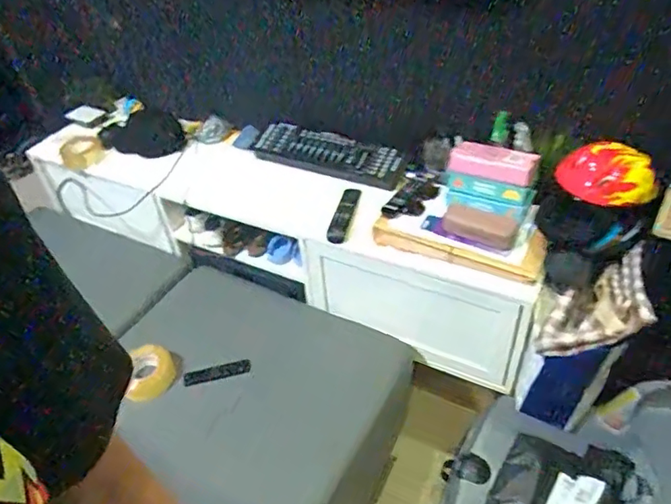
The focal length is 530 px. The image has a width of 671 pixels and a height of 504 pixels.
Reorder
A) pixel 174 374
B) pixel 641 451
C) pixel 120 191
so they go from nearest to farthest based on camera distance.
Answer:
pixel 641 451
pixel 174 374
pixel 120 191

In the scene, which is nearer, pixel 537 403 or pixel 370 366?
pixel 537 403

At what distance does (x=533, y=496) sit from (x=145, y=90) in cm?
163.6

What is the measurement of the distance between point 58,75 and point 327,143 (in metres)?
0.946

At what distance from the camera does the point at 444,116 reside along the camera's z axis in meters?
1.395

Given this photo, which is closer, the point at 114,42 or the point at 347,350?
the point at 347,350

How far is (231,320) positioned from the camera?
1647 mm

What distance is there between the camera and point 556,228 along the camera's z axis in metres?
1.181

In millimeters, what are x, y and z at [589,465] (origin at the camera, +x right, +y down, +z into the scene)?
(578, 487, 1204)

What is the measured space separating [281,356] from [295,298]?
0.190 m

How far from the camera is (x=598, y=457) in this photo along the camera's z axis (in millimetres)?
1198

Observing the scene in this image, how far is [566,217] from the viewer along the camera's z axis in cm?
115.3

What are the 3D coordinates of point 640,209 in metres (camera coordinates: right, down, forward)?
(0.610, -0.084, 1.057)

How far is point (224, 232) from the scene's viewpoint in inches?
59.44

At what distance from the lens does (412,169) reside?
141.5 cm

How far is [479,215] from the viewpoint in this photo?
1.153 m

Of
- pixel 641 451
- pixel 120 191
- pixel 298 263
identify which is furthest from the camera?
pixel 120 191

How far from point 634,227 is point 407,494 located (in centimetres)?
91.3

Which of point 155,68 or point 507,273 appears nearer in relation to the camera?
point 507,273

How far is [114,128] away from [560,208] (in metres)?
1.386

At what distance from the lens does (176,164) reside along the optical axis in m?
1.618

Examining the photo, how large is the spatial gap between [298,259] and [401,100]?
20.60 inches

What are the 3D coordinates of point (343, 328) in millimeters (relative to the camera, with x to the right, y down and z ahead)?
(24, 213, 1475)
